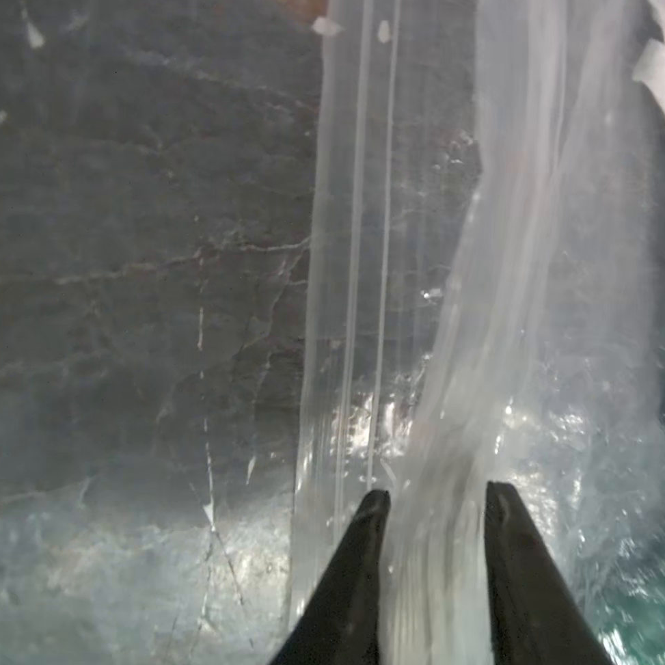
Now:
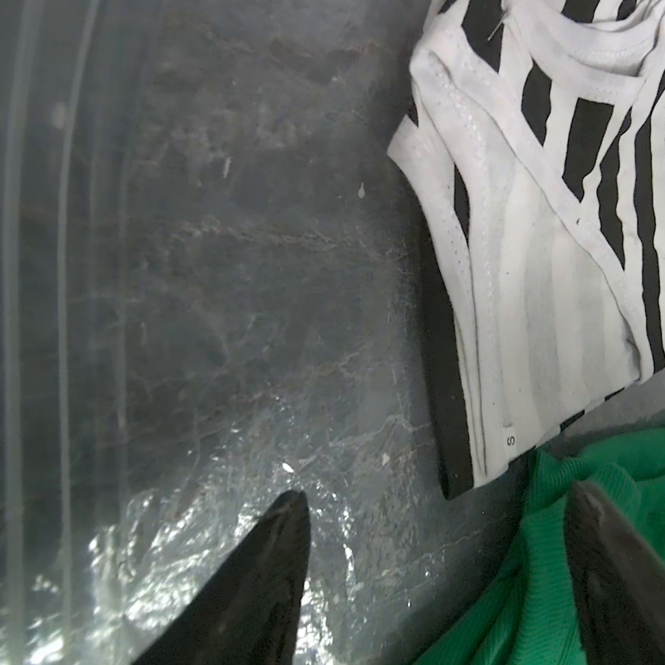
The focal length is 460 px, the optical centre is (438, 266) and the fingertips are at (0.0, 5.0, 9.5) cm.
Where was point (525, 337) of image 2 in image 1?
out of view
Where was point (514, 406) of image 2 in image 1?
out of view
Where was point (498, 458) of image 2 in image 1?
out of view
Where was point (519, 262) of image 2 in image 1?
out of view
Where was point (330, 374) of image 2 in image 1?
[565, 291]
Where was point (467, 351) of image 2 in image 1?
out of view
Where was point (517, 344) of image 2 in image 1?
out of view
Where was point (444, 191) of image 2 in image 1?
out of view
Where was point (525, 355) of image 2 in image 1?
out of view
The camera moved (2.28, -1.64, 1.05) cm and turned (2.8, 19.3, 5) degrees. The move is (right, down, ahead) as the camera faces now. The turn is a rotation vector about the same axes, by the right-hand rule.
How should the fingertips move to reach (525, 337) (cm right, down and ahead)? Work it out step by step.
Match in image 1: out of view, so can't triangulate
Depth ≈ 17.5 cm
Right of the camera ≈ 3.3 cm
Down from the camera ≈ 2.5 cm
Offset = (right, down, depth) - fingertips = (3.3, 2.5, 17.5) - (0.0, 5.0, 9.5) = (3.3, -2.5, 8.0) cm
Is that point where the fingertips would close? no
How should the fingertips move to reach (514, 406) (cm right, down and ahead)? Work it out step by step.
Match in image 1: out of view, so can't triangulate
Depth ≈ 16.9 cm
Right of the camera ≈ 2.8 cm
Down from the camera ≈ 4.8 cm
Offset = (right, down, depth) - fingertips = (2.8, 4.8, 16.9) - (0.0, 5.0, 9.5) = (2.8, -0.2, 7.4) cm
Is that point where the fingertips would close? no
